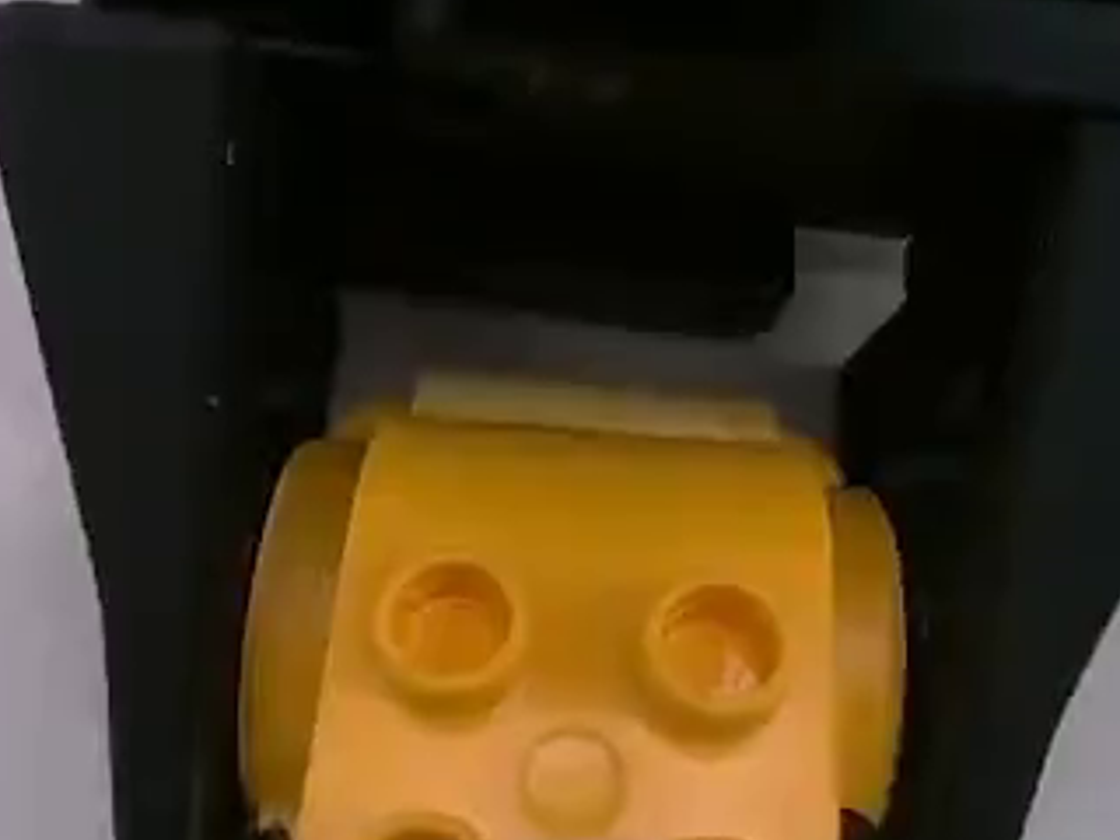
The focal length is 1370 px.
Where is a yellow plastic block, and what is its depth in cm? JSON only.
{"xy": [572, 677], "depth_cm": 8.6}
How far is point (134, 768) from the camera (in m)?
0.102
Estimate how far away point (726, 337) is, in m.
0.160
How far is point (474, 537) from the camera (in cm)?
9.1
